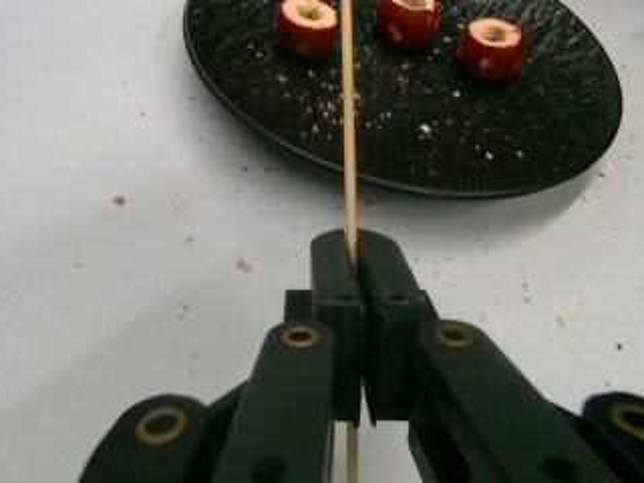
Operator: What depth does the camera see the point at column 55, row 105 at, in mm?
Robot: Around 182 millimeters
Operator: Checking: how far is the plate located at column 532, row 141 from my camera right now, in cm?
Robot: Around 19.1 centimeters
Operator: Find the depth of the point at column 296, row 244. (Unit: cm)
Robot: Around 16.3 centimeters
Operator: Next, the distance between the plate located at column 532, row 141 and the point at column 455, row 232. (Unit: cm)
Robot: Around 5.6 centimeters
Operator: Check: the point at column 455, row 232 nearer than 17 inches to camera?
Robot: Yes
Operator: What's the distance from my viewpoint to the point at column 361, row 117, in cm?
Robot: Around 19.1 centimeters
